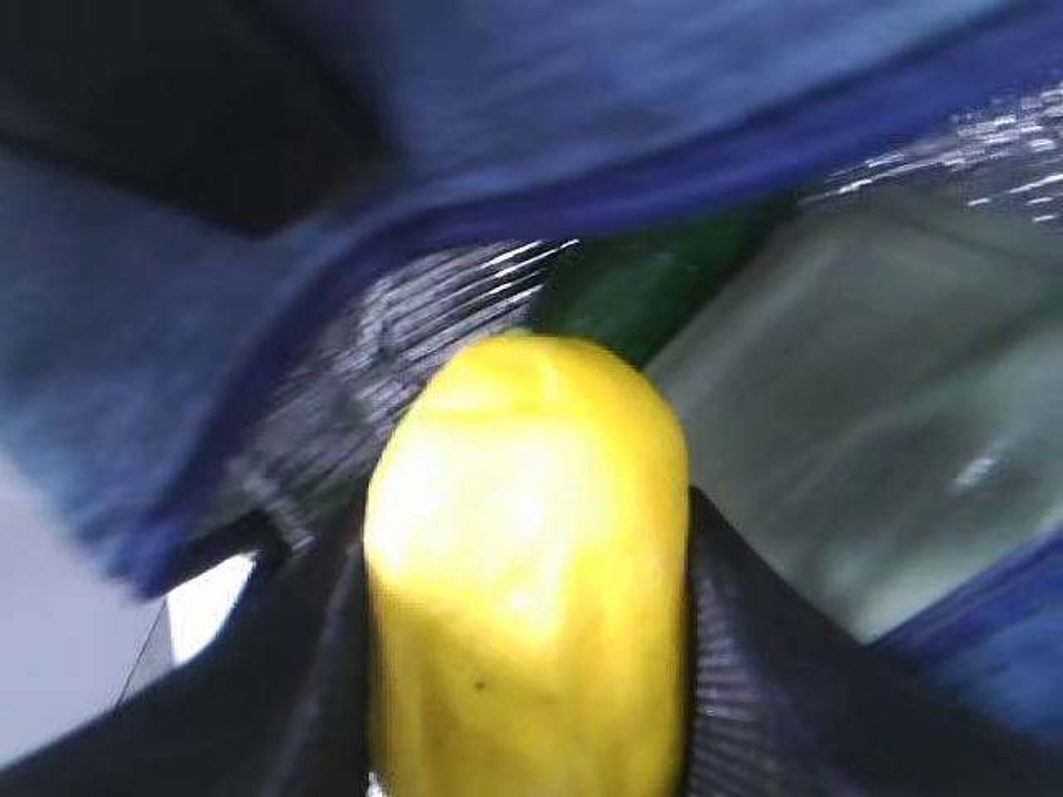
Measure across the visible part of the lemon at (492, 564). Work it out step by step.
Real span ≈ 3.7 cm
Opposite edges: (367, 564), (688, 564)
Apparent span = 688 − 367 = 321 px
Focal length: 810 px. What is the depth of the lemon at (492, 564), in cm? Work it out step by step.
Depth = focal length × real span / apparent span = 810 × 3.7 / 321 = 9.3 cm
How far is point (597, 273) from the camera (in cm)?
20.8
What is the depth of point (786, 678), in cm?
7.1
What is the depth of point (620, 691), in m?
0.085
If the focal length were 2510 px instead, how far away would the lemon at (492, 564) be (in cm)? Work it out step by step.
Depth = focal length × real span / apparent span = 2510 × 3.7 / 321 = 28.9 cm
